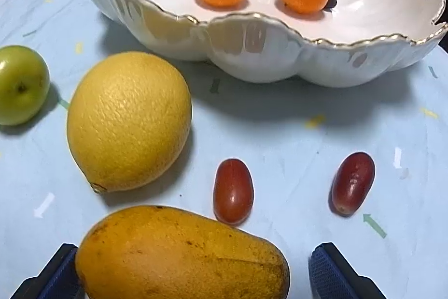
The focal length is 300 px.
What's the z-distance of the green apple seen at (12,85) from the camera? Tell me briefly.
13.7 centimetres.
What's farther from the viewpoint: the yellow citrus seen at (129,121) or the mango seen at (183,276)? Answer in a sentence.
That's the yellow citrus.
How far should the jaws open to grab the yellow citrus seen at (129,121)? Tell me briefly.
Maybe 5.3 centimetres.
I want the one farther from the camera, the scalloped white bowl seen at (265,41) or the blue cloth seen at (434,191). Tell me briefly.
The blue cloth, by depth.
